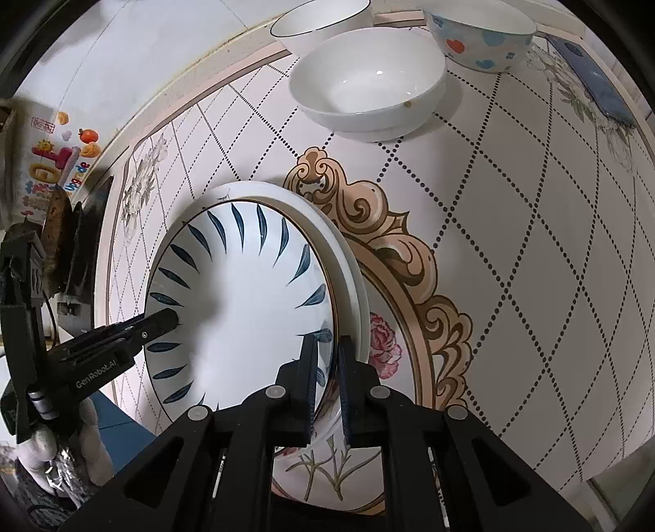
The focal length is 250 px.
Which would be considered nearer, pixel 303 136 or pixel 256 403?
pixel 256 403

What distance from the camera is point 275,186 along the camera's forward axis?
145 mm

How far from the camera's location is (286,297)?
0.486 ft

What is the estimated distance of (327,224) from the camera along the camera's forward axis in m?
0.132

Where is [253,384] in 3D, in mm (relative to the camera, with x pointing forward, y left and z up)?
(157, 49, -72)

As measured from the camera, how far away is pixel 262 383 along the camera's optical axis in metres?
0.155

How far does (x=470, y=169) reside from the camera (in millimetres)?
146

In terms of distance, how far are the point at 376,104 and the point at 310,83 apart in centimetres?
6.0

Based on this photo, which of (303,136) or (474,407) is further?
(303,136)

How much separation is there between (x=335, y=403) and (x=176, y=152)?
36.4 centimetres

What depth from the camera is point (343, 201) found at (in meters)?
0.180

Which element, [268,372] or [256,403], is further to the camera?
[268,372]

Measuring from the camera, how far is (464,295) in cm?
14.3

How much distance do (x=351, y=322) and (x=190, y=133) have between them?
338mm

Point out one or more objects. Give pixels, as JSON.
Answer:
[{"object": "heart-patterned bowl", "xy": [479, 37]}]

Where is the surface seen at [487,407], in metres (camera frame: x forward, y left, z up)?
(0.126, -0.108, -0.085)

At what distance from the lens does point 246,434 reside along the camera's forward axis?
2.21 inches

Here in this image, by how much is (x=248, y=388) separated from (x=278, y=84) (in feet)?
1.002
